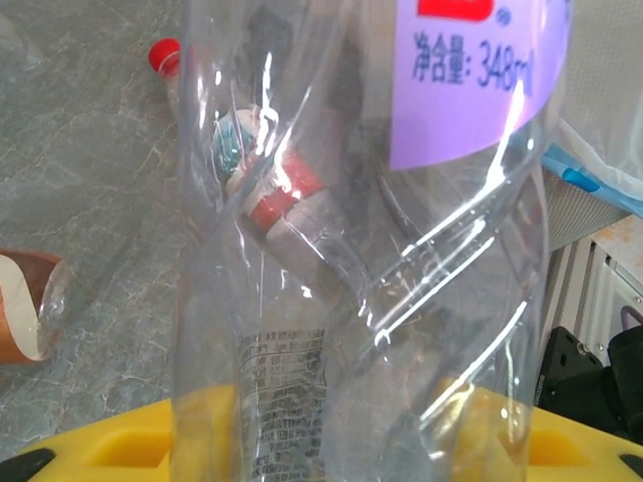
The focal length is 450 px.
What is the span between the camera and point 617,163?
1.007ft

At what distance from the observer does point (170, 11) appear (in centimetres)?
47.0

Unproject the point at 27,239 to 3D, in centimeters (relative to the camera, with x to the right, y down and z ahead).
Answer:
(-19.1, -0.1, 29.0)

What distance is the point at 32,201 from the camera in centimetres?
30.3

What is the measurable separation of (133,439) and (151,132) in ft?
1.16

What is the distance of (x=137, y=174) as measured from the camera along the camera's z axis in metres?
0.35

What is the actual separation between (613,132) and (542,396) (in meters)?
0.26

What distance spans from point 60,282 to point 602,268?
653 millimetres

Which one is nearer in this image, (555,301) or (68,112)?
(68,112)

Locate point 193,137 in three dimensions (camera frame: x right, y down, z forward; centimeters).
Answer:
(-10.8, -8.7, 37.4)

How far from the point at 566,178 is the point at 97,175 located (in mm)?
347

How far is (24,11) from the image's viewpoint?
1.248 feet

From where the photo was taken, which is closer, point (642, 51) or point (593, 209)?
point (642, 51)

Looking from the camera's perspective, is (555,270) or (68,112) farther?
(555,270)

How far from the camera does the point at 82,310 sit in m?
0.28

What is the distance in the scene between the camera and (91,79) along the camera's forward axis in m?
0.38

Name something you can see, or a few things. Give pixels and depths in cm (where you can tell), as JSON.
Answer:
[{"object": "purple label", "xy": [479, 68]}, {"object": "bin bag", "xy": [637, 102], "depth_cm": 29.0}]

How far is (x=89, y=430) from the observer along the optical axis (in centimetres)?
6.9
